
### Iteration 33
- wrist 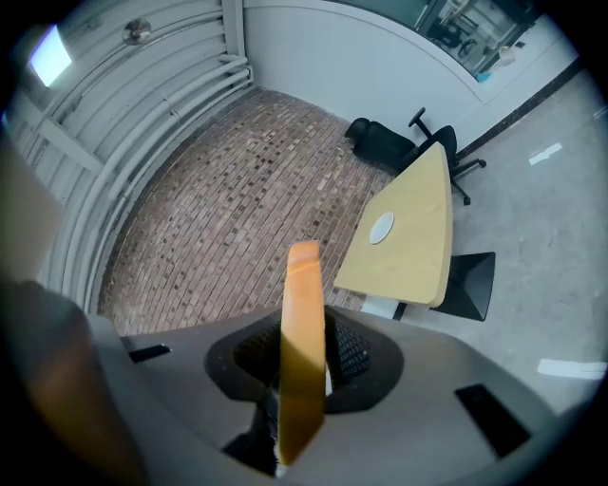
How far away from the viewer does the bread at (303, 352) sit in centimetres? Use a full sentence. Seen from the camera, the bread at (303, 352) lies at a depth of 7.1 cm.
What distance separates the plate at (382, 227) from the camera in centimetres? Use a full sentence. The distance from the camera to the plate at (382, 227) is 57.1 cm.
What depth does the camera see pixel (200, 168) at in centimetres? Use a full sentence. Seen from the camera, pixel (200, 168) lies at a depth of 101.8 cm.

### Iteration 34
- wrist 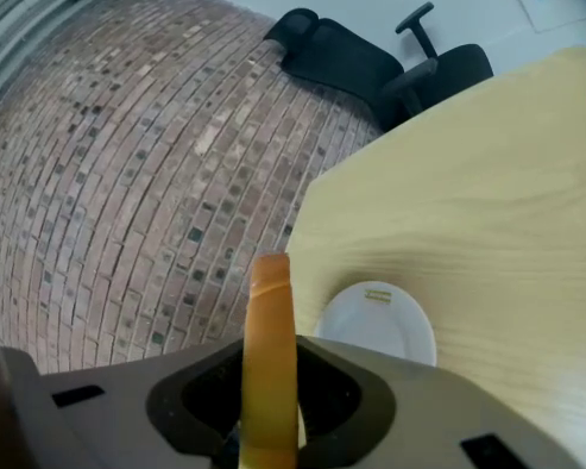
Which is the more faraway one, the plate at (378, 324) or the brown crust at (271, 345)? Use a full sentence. Of the plate at (378, 324) and the brown crust at (271, 345), the camera is farther from the plate.
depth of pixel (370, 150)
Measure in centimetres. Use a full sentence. Pixel (370, 150) sits 32.0 cm from the camera.
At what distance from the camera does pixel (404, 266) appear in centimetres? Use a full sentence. The distance between the lens and pixel (404, 266) is 17.3 cm.
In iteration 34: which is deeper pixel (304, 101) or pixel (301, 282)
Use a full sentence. Out of pixel (304, 101) and pixel (301, 282), the one further from the camera is pixel (304, 101).
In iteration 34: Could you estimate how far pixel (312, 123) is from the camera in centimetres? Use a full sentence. The range from the camera to pixel (312, 123) is 76.5 cm.
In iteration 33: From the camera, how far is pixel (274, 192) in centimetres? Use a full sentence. Seen from the camera, pixel (274, 192) lies at a depth of 107.1 cm.
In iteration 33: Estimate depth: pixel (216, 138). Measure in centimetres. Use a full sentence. Pixel (216, 138) appears at a camera distance of 109.2 cm.
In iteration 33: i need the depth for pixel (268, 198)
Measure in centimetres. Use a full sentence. The z-distance from the camera to pixel (268, 198) is 105.4 cm.
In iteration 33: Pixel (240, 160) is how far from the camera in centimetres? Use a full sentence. The distance from the camera to pixel (240, 160) is 108.2 cm.
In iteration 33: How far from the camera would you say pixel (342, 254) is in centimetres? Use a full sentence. Looking through the camera, pixel (342, 254) is about 105.8 cm away.
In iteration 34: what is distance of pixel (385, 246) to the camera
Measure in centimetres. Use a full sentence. Pixel (385, 246) lies at roughly 20.7 cm from the camera.
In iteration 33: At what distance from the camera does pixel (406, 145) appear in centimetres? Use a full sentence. Relative to the camera, pixel (406, 145) sits at a depth of 109.7 cm.
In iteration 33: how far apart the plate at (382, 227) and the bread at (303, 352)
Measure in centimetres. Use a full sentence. In the real scene, the plate at (382, 227) and the bread at (303, 352) are separated by 61.0 cm, point to point.
